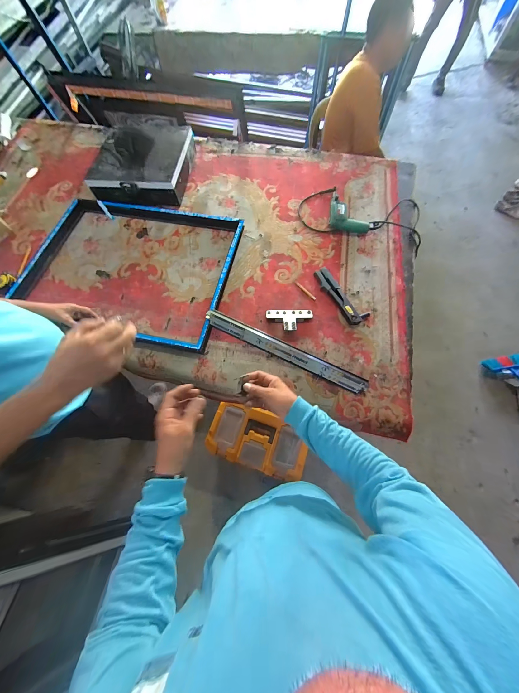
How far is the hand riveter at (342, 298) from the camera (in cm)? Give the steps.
Edges: (314, 272), (362, 321)
Actual span: about 24.5 cm
Span in the image = sqrt((362 - 314)^2 + (321 - 272)^2) = 69 px
Focal length: about 240 px
Distance from the camera = focal length * actual span / span in the image = 240 * 24.5 / 69 = 85.2 cm
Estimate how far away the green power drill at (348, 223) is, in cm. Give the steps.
Edges: (332, 194), (381, 225)
Actual span: about 23.6 cm
Span in the image = sqrt((381 - 332)^2 + (225 - 194)^2) = 58 px
Distance from the camera = focal length * actual span / span in the image = 240 * 23.6 / 58 = 97.7 cm
